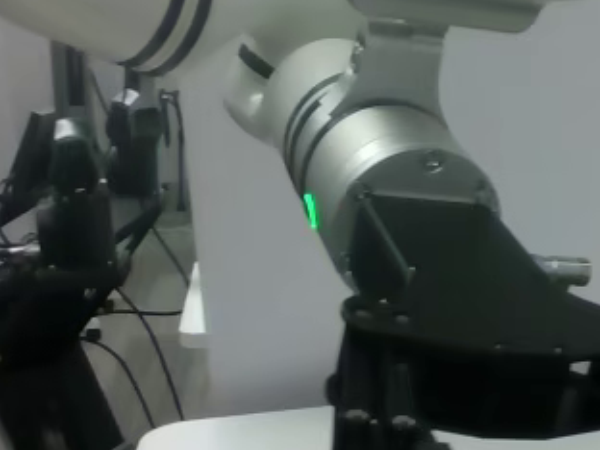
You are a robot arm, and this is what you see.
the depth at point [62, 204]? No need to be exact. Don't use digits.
One thousand five hundred thirty-four millimetres

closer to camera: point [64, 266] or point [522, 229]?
Point [522, 229]

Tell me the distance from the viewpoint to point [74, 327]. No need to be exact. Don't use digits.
One thousand seven hundred forty-one millimetres

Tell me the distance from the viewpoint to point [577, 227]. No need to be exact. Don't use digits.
Eight hundred three millimetres

